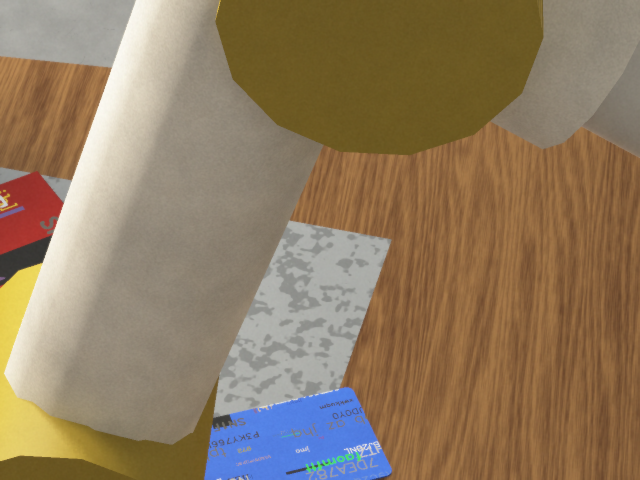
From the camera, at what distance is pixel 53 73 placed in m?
1.11

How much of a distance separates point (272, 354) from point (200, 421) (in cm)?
23.2

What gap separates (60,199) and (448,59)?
443 mm

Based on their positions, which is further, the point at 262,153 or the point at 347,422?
the point at 347,422

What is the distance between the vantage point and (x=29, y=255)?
0.96 meters

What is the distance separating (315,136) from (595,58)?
80mm

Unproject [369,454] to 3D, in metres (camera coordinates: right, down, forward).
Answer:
(0.021, 0.091, 0.914)

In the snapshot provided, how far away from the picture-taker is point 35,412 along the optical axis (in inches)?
27.11

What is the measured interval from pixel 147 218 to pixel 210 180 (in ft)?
0.08

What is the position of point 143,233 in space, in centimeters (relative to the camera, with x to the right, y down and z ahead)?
(-5.1, -0.2, 63.1)

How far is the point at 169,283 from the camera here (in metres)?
0.64

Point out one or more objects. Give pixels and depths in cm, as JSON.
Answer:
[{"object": "card", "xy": [297, 442], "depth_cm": 91.9}]

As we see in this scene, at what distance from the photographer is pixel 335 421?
92.8cm

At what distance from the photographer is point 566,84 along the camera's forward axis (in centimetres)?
59.3

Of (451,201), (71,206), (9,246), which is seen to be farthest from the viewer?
(451,201)

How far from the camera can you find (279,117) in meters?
0.59

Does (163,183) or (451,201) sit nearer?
(163,183)

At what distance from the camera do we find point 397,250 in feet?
3.32
